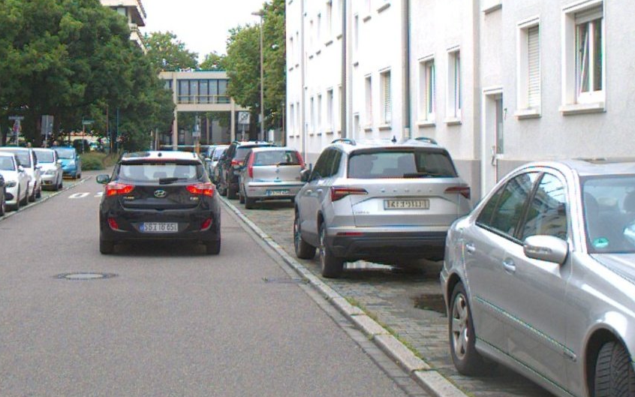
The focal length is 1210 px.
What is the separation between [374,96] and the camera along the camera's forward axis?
35.0 m

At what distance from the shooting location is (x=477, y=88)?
24.8 meters

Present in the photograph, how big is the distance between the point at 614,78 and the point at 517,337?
1073 centimetres

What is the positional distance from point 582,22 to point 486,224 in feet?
38.2

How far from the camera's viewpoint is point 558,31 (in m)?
19.6

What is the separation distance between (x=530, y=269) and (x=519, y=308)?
330mm

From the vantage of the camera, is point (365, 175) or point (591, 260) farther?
point (365, 175)

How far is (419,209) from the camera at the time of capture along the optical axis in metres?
14.1

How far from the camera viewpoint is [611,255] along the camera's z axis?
6.37 m

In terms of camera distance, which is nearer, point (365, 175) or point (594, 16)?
point (365, 175)

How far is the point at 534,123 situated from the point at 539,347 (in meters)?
14.3

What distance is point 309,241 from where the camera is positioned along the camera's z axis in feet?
56.6

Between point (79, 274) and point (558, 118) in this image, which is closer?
point (79, 274)

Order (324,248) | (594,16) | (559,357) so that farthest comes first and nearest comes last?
(594,16)
(324,248)
(559,357)

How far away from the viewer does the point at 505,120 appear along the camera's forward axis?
74.2 ft

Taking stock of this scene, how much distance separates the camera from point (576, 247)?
6.63 metres

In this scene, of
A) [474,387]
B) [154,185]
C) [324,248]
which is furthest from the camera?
[154,185]

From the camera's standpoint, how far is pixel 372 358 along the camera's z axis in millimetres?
9075

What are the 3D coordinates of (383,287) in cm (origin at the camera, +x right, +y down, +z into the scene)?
(71, 93, 1352)

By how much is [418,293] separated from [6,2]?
63212 millimetres

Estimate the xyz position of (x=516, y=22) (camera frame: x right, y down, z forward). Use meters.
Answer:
(3.50, -3.00, 21.98)

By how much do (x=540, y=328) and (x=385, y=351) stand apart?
103 inches

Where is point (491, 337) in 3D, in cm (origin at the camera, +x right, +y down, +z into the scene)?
(112, 86, 810)
